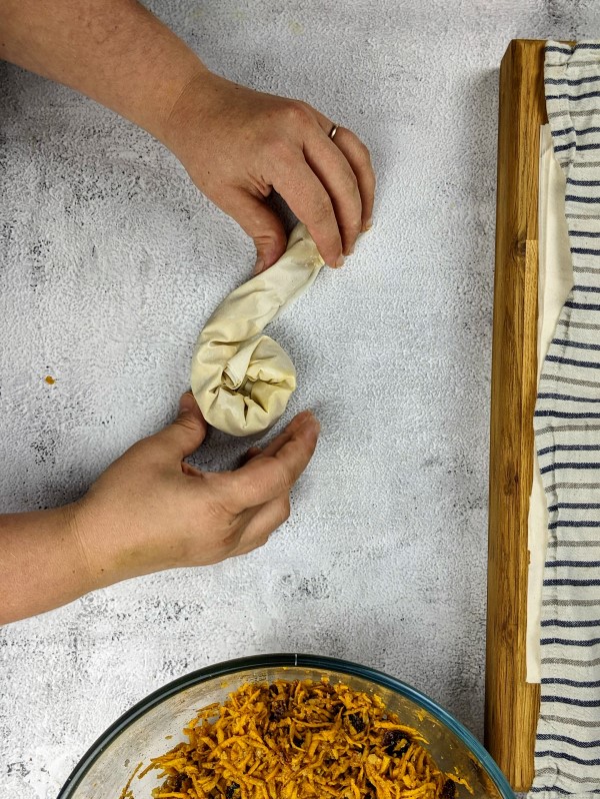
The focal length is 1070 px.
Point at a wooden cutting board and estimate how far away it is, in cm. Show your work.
Pixel: (515, 416)
Opposite edges: (515, 788), (521, 39)
Size in pixels = √((521 − 515)² + (788 − 39)²) = 749 px
True size ≈ 48.0 cm
Distance = focal length × true size ÷ size in pixels = 1070 × 48.0 ÷ 749 = 68.6 cm
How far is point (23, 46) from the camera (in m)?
0.661
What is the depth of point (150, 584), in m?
0.718
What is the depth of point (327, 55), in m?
0.714
